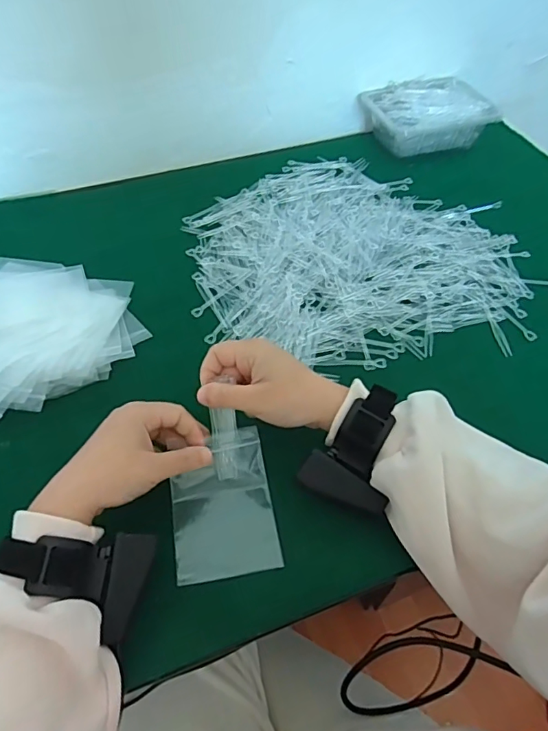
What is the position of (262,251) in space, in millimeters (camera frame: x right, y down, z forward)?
(-13, -136, 591)

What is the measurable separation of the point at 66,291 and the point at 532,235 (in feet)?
1.863

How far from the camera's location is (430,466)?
14.02 inches

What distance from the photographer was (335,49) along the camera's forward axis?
0.683 metres

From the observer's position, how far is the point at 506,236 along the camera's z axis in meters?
0.621

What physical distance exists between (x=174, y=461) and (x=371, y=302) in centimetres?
28.1

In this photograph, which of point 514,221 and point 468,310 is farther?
point 514,221

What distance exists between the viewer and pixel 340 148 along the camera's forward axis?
750 millimetres

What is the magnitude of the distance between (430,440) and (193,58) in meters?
0.584

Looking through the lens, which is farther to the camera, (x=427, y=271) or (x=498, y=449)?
(x=427, y=271)

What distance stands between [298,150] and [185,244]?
26.6cm

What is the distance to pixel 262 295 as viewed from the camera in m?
0.553

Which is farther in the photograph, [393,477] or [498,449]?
[498,449]

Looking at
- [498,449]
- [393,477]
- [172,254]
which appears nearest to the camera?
[393,477]

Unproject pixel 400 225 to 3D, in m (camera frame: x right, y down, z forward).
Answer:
(0.158, -0.176, 0.623)

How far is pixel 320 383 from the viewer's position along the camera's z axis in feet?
1.306

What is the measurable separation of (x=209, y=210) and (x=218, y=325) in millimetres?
205

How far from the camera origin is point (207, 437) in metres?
0.422

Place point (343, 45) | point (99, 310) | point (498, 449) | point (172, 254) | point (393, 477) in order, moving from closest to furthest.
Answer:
point (393, 477)
point (498, 449)
point (99, 310)
point (172, 254)
point (343, 45)

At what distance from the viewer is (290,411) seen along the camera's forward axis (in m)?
0.395

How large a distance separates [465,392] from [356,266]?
7.43 inches

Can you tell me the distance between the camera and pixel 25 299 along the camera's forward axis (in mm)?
527

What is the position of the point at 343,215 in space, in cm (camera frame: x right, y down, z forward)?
(8.8, -19.1, 63.3)
